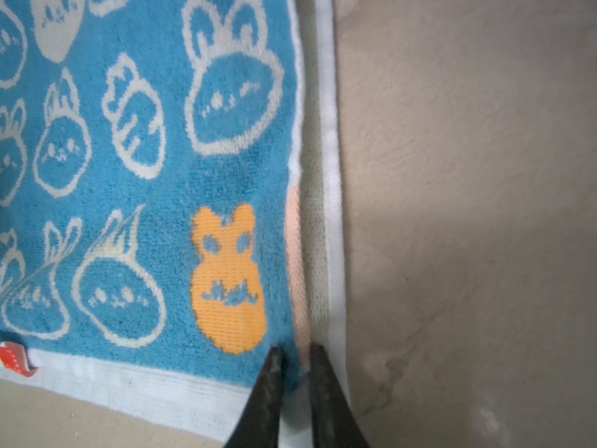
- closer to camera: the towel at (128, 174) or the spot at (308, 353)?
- The spot at (308, 353).
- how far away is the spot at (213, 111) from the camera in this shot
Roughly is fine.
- 10 cm.
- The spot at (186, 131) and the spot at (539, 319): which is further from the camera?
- The spot at (186, 131).
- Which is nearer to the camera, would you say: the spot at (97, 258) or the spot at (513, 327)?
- The spot at (513, 327).
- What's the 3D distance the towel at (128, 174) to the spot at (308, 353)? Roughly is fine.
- 11 cm.
